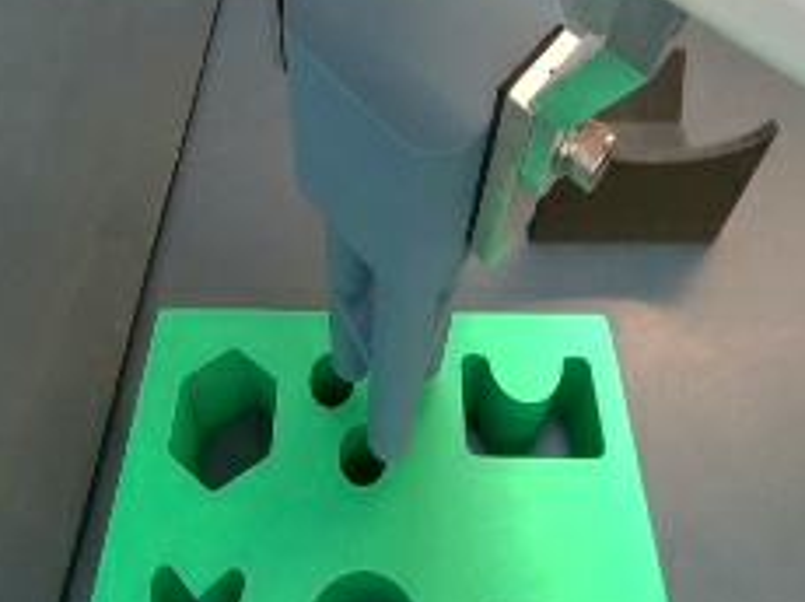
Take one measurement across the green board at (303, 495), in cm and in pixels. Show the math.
Physical span ≈ 23.1 cm
Edge pixels: (117, 495), (642, 495)
Apparent span = 642 - 117 = 525 px
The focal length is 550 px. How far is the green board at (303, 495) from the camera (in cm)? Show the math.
Distance = focal length · physical span / apparent span = 550 · 23.1 / 525 = 24.2 cm
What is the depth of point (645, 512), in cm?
23.1
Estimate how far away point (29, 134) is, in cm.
32.0
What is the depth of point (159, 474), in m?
0.249
